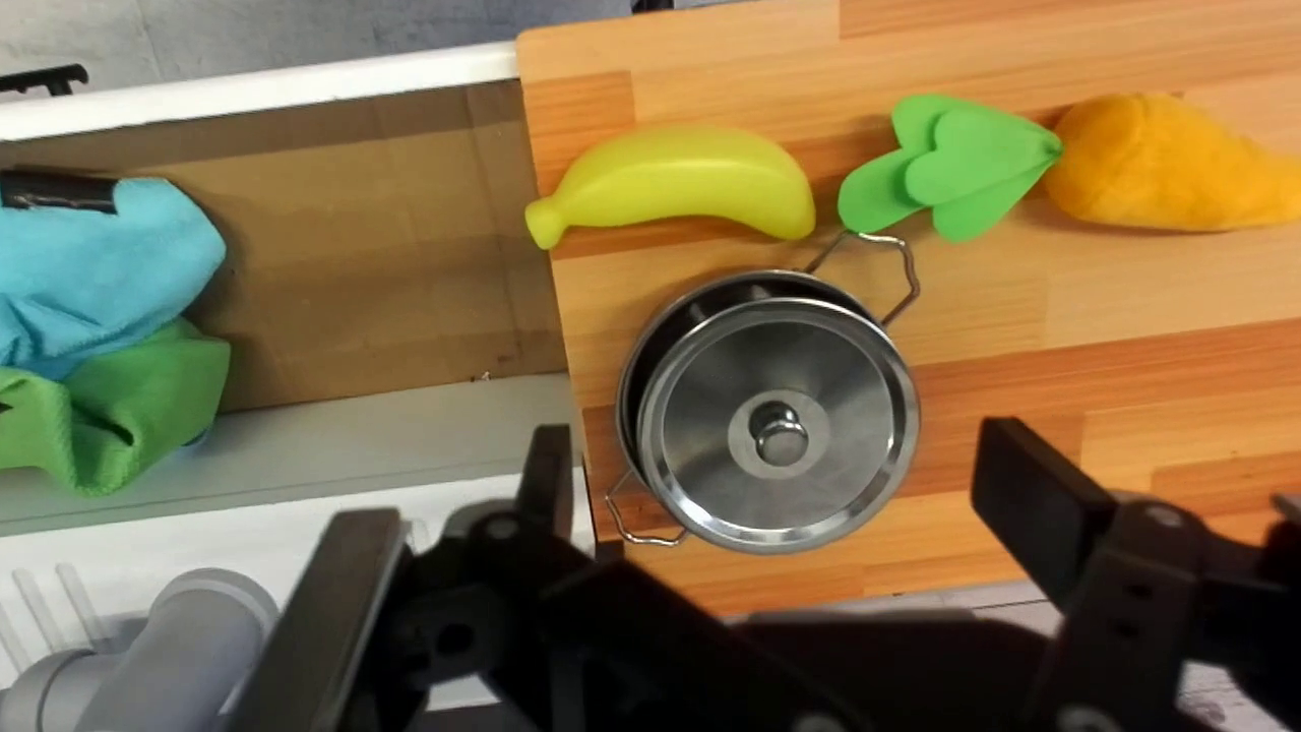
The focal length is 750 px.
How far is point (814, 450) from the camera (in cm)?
26.3
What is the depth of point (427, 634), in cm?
10.0
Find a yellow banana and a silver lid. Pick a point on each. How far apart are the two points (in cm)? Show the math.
Yellow banana: pixel (691, 183), depth ≈ 24.1 cm
Silver lid: pixel (701, 407), depth ≈ 26.3 cm
Difference in the image plane ≈ 7.4 cm
Depth difference = 26.3 − 24.1 = 2.2 cm
Distance = √(difference in the image plane² + depth difference²) = √(7.4² + 2.2²) = 7.7 cm
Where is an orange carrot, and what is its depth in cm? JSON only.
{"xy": [1169, 168], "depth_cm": 23.3}
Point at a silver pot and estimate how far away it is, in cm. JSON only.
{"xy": [632, 386], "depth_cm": 26.6}
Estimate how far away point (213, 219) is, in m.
0.359
